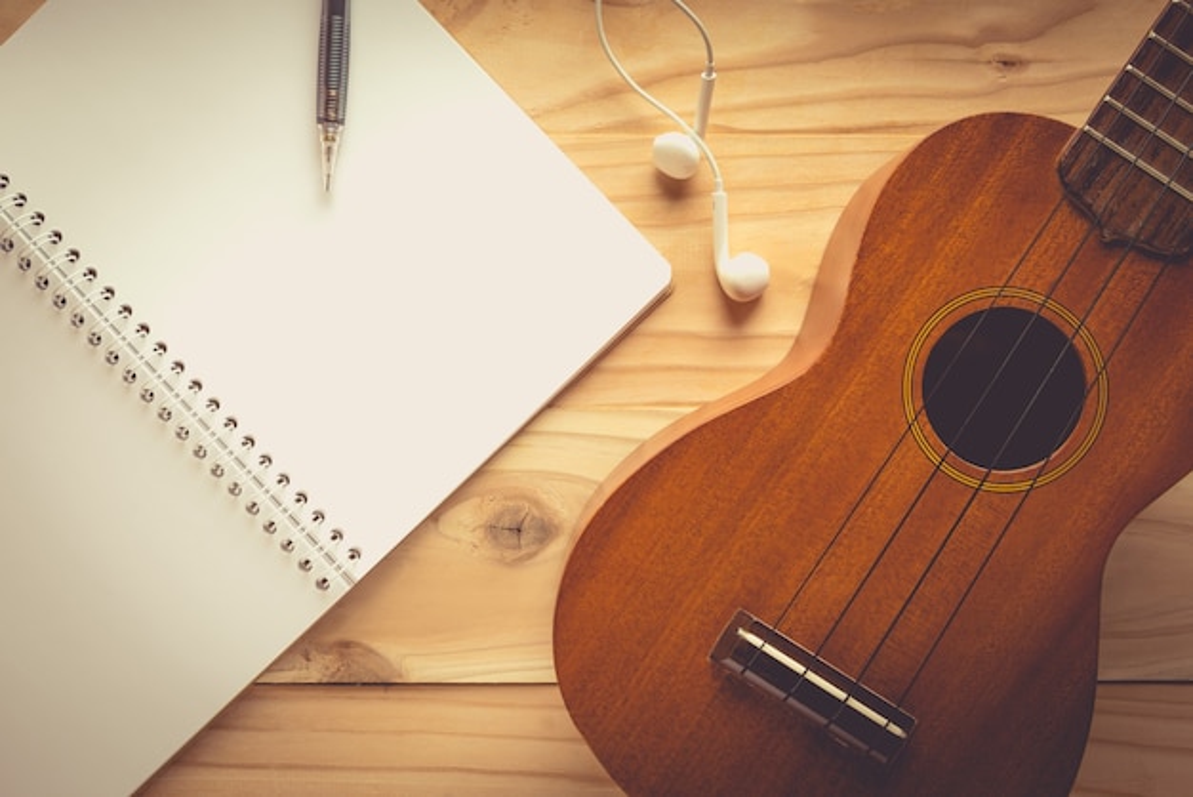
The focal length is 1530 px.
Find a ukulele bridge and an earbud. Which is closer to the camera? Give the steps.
Ukulele bridge: pixel (812, 689), depth ~ 43.8 cm
Earbud: pixel (740, 265), depth ~ 49.5 cm
Depths: 43.8 < 49.5
Closer to the camera: ukulele bridge
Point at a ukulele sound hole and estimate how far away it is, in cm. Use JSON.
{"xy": [1003, 388], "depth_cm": 45.3}
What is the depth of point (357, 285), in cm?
50.0
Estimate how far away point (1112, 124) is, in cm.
44.5
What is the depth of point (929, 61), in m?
0.519
